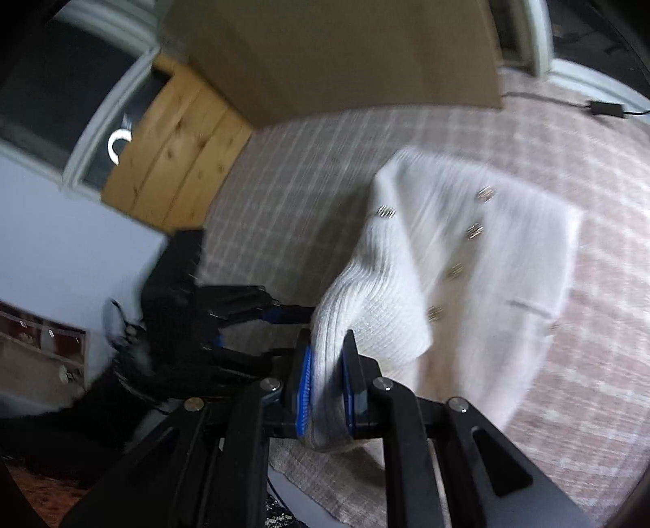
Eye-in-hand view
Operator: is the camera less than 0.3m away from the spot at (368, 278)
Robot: Yes.
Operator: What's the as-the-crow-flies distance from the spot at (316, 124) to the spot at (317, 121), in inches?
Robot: That's roughly 0.3in.
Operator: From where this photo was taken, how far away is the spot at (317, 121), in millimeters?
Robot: Maybe 437mm.
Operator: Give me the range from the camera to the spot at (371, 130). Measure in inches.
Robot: I'd say 13.7in.
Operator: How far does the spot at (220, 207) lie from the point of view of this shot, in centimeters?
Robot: It's about 56.1cm away.
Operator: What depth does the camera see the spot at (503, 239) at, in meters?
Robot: Estimated at 0.167m.
